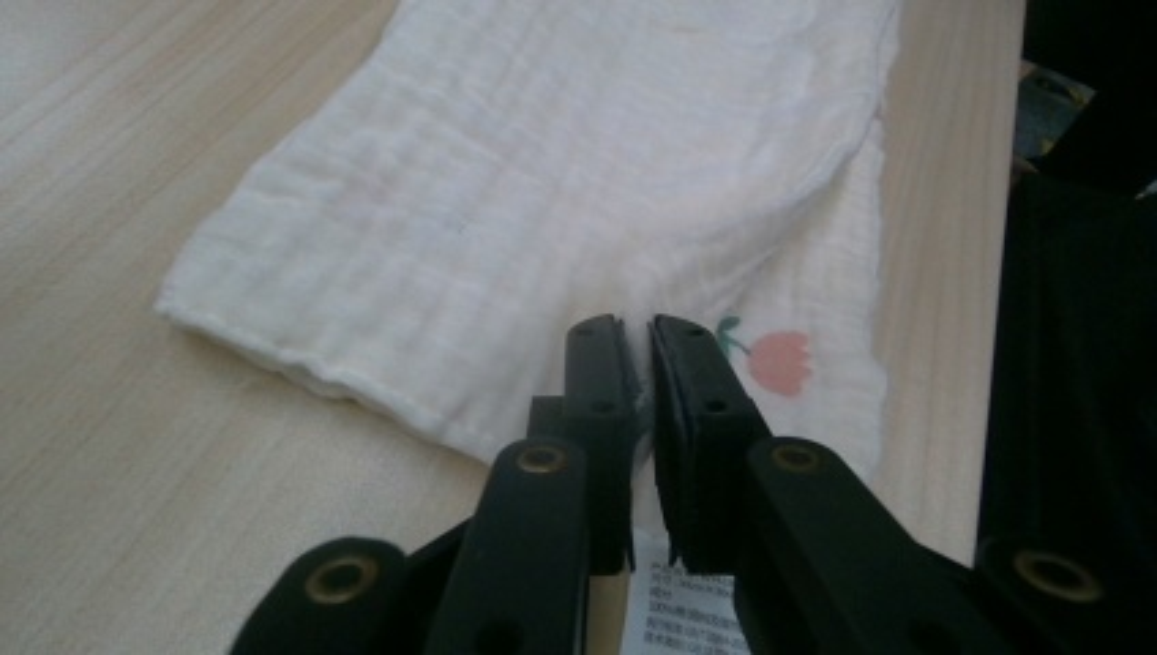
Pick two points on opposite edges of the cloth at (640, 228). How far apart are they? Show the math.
Actual span ≈ 16.7 cm
Edge pixels: (211, 216), (876, 236)
Apparent span = √((876 − 211)² + (236 − 216)²) = 665 px
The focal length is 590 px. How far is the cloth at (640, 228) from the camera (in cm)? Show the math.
Distance from the camera = focal length × actual span / apparent span = 590 × 16.7 / 665 = 14.8 cm
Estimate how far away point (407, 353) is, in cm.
12.2
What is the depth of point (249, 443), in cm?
11.0
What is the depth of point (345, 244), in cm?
13.1
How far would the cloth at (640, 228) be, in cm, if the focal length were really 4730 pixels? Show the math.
Distance from the camera = focal length × actual span / apparent span = 4730 × 16.7 / 665 = 118.8 cm
